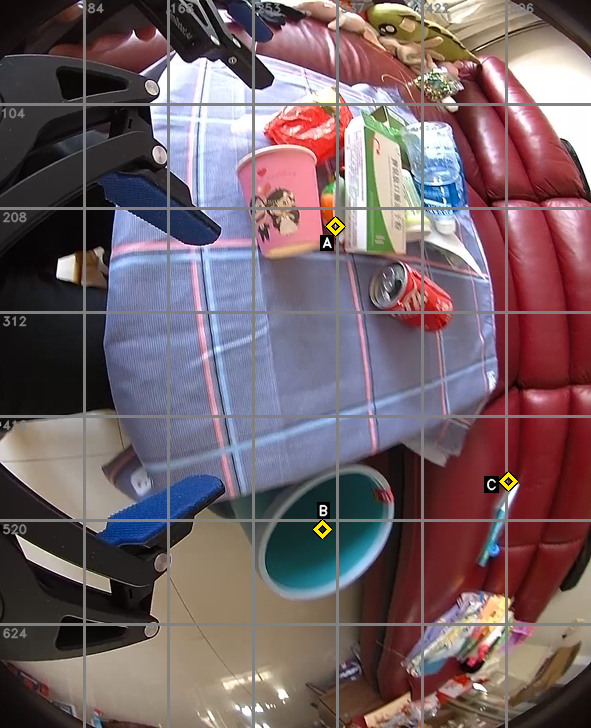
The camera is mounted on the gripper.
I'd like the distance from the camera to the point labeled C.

69.6 centimeters.

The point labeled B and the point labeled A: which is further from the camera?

The point labeled B.

